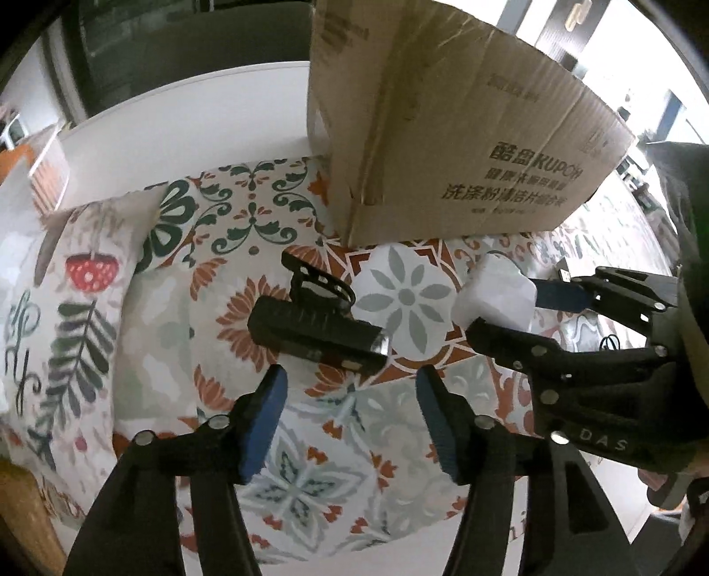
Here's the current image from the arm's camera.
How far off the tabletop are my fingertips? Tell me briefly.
To bring its tips level with the tabletop, the hand must descend 0.020 m.
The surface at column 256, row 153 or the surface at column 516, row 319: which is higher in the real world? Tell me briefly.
The one that's higher is the surface at column 516, row 319.
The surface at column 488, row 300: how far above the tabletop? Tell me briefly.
Relative to the tabletop, the height of the surface at column 488, row 300 is 0.048 m.
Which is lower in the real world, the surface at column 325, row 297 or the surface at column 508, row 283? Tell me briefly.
The one that's lower is the surface at column 325, row 297.
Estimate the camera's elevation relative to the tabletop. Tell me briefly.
The lens's height over the tabletop is 0.153 m.
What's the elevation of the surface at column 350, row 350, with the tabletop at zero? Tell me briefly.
Relative to the tabletop, the height of the surface at column 350, row 350 is 0.028 m.
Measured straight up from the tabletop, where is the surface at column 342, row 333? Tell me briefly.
The surface at column 342, row 333 is 0.029 m above the tabletop.
